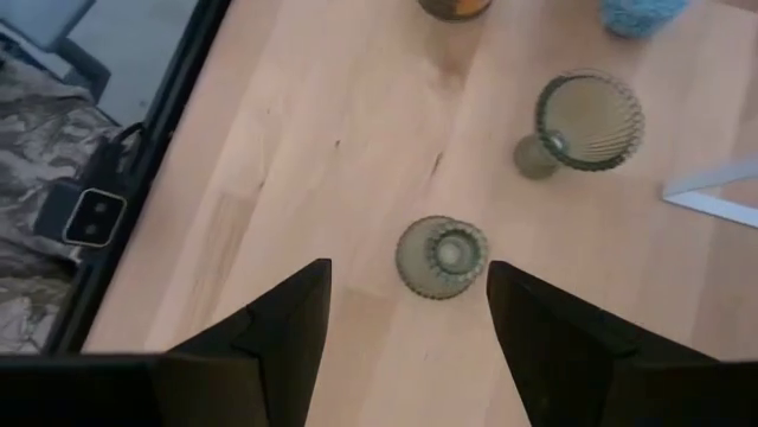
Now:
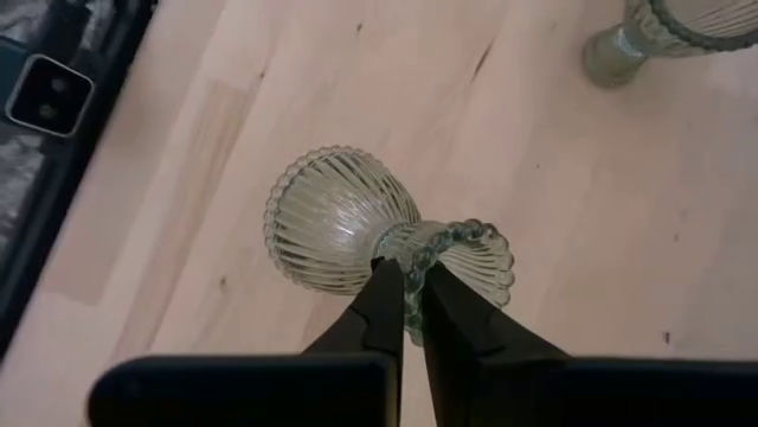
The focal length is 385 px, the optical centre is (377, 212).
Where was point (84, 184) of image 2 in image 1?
[115, 281]
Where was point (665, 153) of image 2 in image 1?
[585, 229]
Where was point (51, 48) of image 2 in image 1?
[98, 180]
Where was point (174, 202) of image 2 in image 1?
[192, 292]
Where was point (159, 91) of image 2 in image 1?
[177, 201]
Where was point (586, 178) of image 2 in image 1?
[526, 252]
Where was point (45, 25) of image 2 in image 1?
[94, 162]
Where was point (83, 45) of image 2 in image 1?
[118, 171]
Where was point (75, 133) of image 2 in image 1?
[110, 241]
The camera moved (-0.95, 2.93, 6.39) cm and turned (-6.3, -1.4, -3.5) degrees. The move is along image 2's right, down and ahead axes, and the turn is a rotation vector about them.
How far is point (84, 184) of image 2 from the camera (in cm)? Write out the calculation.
Match in image 1: (115, 281)
Lens distortion: small
Corrected for the turn = (115, 281) rotated by (6.3, 1.4, 3.5) degrees = (129, 222)
Parallax in x = 129 - 84 = 45 px
Pixels from centre = 129 - 377 = -248 px
Depth = (focal length * move right - pixels from centre * move ahead) / parallax = (385 * (-0.95) - (-248) * 6.39) / 45 = (-365.75 - (-1584.72)) / 45 = 1218.97 / 45 = 27.1 cm
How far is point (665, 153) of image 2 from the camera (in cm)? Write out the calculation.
Match in image 1: (585, 229)
Lens distortion: small
Corrected for the turn = (585, 229) rotated by (6.3, 1.4, 3.5) degrees = (597, 200)
Parallax in x = 597 - 665 = -68 px
Pixels from centre = 597 - 377 = 220 px
Depth = (focal length * move right - pixels from centre * move ahead) / parallax = (385 * (-0.95) - 220 * 6.39) / (-68) = (-365.75 - 1405.8) / (-68) = -1771.55 / (-68) = 26.1 cm
